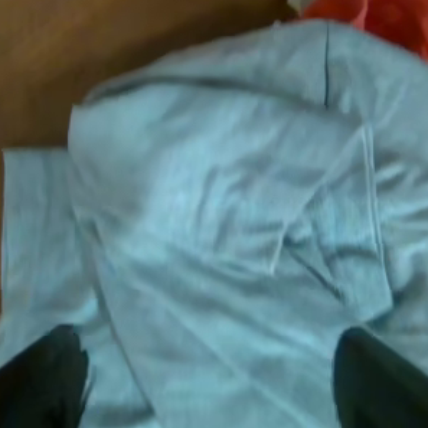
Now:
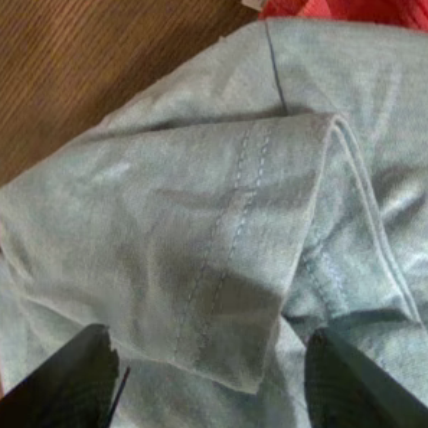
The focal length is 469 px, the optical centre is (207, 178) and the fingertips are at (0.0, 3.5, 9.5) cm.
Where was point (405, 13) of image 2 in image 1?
[414, 46]
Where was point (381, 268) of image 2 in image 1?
[366, 214]
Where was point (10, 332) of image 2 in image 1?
[24, 219]
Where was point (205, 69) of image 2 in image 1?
[272, 42]
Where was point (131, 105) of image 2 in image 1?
[202, 53]
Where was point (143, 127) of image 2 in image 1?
[209, 78]
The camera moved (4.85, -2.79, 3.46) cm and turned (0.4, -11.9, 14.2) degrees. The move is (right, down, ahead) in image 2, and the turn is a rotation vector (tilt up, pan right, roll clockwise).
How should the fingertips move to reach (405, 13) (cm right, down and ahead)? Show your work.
Same point in image 1: (414, 46)
Lens distortion: small
Corrected for the turn = (414, 46) rotated by (-0.4, 11.9, -14.2) degrees = (497, -31)
Disparity in x = 497 - 405 = 92 px
Pixels from centre = 497 - 207 = 290 px
Depth = (focal length * move right - pixels from centre * move ahead) / disparity = (469 * 4.85 - 290 * 3.46) / 92 = (2274.65 - 1003.4) / 92 = 1271.25 / 92 = 13.8 cm
Right of the camera = (x - centre x) * depth / focal length = (405 - 207) * 13.8 / 469 = 5.8 cm
Down from the camera = (y - centre y) * depth / focal length = (13 - 178) * 13.8 / 469 = -4.9 cm
From the fingertips = (right, down, depth) - fingertips = (5.8, -4.9, 13.8) - (0.0, 3.5, 9.5) = (5.8, -8.4, 4.3) cm
Is that point where the fingertips would close? no
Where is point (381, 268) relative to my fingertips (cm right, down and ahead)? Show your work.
Same point in image 1: (366, 214)
Lens distortion: small
Corrected for the turn = (366, 214) rotated by (-0.4, 11.9, -14.2) degrees = (489, 164)
Disparity in x = 489 - 381 = 108 px
Pixels from centre = 489 - 207 = 282 px
Depth = (focal length * move right - pixels from centre * move ahead) / disparity = (469 * 4.85 - 282 * 3.46) / 108 = (2274.65 - 975.72) / 108 = 1298.93 / 108 = 12.0 cm
Right of the camera = (x - centre x) * depth / focal length = (381 - 207) * 12.0 / 469 = 4.5 cm
Down from the camera = (y - centre y) * depth / focal length = (268 - 178) * 12.0 / 469 = 2.3 cm
From the fingertips = (right, down, depth) - fingertips = (4.5, 2.3, 12.0) - (0.0, 3.5, 9.5) = (4.5, -1.2, 2.5) cm
Is that point where the fingertips would close? no
